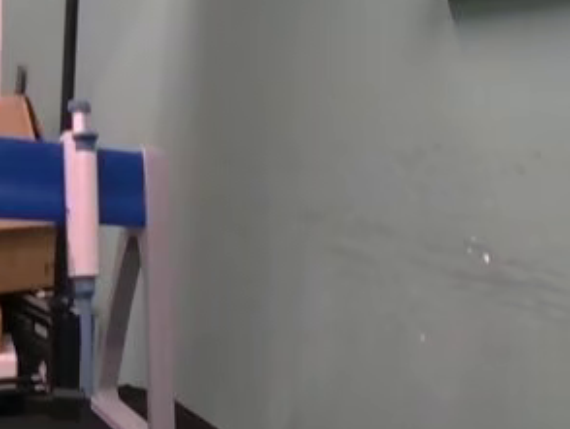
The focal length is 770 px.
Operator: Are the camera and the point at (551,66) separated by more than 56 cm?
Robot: Yes.
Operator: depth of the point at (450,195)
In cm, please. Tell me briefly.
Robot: The estimated depth of the point at (450,195) from the camera is 89 cm.
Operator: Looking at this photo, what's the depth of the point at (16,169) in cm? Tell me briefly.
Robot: The camera sees the point at (16,169) at a depth of 64 cm.
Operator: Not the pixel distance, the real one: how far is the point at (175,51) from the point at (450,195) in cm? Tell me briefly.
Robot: The estimated distance from the point at (450,195) to the point at (175,51) is 79 cm.
